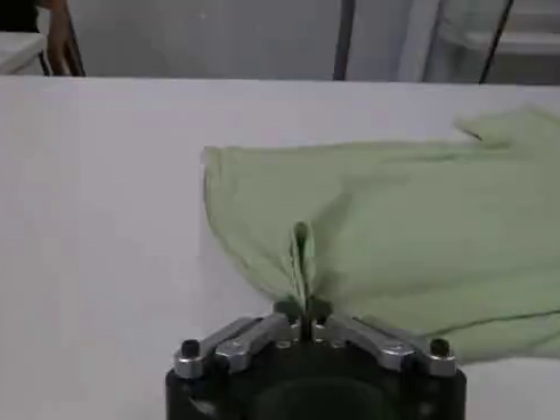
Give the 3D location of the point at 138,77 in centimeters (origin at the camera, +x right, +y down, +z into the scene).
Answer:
(-67.8, -63.6, 180.5)

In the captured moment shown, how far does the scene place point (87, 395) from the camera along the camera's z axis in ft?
0.690

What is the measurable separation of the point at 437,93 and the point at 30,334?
63.5cm

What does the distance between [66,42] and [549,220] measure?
1.360m

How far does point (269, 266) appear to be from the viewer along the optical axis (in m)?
0.289

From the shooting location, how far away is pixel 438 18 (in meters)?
1.460

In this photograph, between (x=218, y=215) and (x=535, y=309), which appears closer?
(x=535, y=309)

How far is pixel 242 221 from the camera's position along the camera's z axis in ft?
1.089

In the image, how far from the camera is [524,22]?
1461 mm

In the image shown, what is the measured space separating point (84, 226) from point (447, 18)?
1512mm

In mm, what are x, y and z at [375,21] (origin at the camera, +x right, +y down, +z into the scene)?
(441, -868, 1735)

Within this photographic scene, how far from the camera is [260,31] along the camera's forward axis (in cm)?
172.6

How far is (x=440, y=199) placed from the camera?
372mm

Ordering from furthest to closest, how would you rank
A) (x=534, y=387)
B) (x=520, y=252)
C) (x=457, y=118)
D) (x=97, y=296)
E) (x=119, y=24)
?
(x=119, y=24) > (x=457, y=118) > (x=520, y=252) > (x=97, y=296) > (x=534, y=387)

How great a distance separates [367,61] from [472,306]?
1783 mm

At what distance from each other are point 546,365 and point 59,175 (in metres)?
0.442

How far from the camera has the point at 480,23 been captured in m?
1.194

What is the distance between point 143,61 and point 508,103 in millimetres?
1625

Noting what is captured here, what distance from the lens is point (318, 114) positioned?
53.2cm

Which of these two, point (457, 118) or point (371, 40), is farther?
point (371, 40)

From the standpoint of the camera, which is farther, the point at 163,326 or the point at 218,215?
the point at 218,215

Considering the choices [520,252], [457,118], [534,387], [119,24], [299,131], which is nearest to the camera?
[534,387]

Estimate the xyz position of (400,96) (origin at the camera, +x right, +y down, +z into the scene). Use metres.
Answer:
(0.194, -0.182, 0.604)
